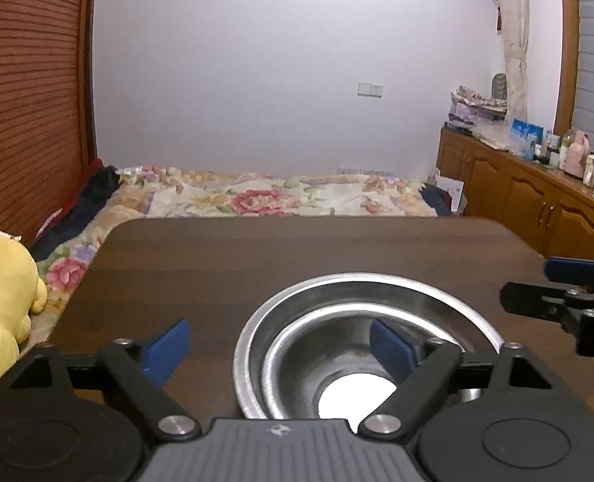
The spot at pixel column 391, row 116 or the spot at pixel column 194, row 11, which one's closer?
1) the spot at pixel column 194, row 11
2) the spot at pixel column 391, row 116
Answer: 1
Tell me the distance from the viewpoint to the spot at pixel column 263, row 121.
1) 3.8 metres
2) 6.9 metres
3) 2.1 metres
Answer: 3
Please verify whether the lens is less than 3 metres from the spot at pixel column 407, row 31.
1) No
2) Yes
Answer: 2
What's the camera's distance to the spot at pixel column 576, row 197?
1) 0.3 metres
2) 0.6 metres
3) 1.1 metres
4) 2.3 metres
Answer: 3
